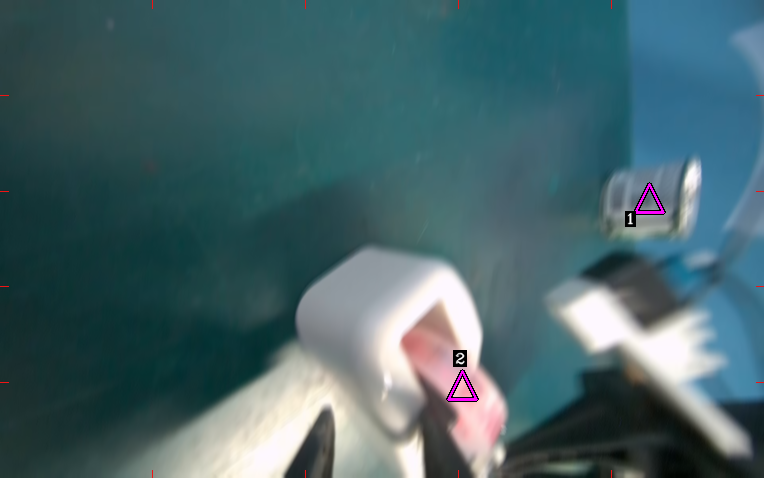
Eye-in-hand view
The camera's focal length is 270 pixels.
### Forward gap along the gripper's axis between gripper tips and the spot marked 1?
Ignoring sideways offset, the spot marked 1 is ahead of the fingertips along the tool axis by 20.0 centimetres.

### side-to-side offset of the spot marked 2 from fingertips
I need to move sideways to line up with the spot marked 2, and the move is 3.0 centimetres to the right.

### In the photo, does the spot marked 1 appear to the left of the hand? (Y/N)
N

